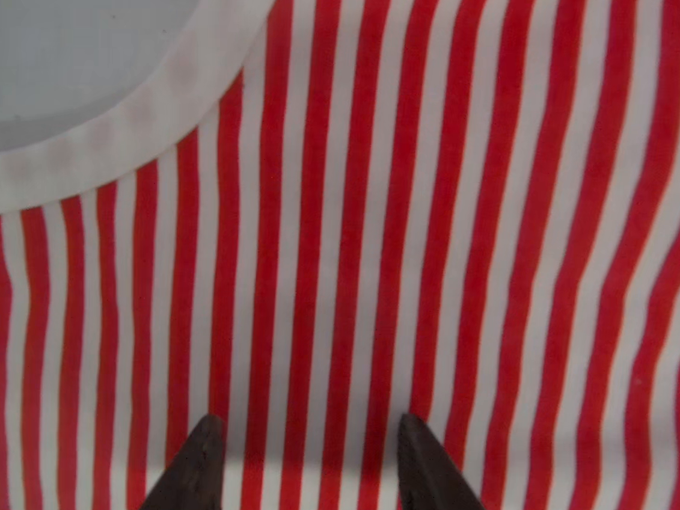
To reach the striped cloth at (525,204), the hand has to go right.
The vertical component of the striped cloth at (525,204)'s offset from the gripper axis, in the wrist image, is 2in up.
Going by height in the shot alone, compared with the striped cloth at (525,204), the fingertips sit lower.
